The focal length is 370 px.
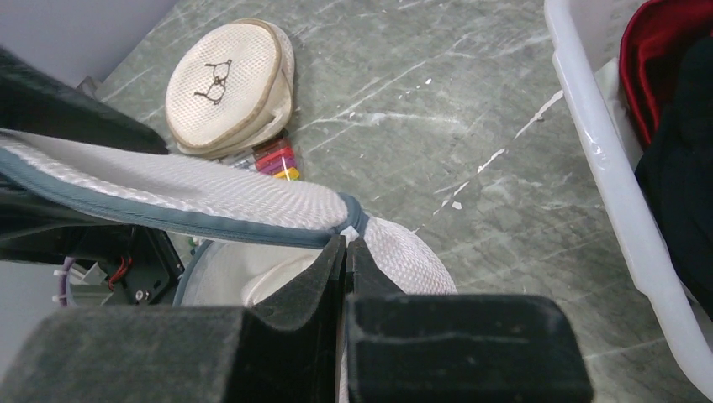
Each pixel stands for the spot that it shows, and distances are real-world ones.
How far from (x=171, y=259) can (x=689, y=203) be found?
44.3cm

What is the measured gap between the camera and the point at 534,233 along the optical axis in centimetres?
28.7

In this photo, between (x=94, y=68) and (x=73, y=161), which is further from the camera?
(x=94, y=68)

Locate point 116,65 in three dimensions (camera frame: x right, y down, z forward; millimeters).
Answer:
(-389, -213, 569)

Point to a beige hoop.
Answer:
(227,84)

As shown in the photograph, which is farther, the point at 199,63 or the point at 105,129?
the point at 199,63

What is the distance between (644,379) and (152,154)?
31.8 centimetres

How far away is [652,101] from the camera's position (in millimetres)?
235

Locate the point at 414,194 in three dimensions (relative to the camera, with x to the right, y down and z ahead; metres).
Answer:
(0.047, -0.005, 0.330)

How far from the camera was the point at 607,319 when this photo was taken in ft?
0.839

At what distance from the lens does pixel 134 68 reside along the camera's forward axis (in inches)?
20.88

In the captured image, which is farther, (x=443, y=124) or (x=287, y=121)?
(x=287, y=121)

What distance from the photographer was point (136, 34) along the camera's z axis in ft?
1.809

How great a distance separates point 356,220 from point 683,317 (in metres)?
0.152

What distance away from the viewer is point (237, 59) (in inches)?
15.94

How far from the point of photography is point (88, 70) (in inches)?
21.75

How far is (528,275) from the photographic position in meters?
0.280

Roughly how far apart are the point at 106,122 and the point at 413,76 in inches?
11.47
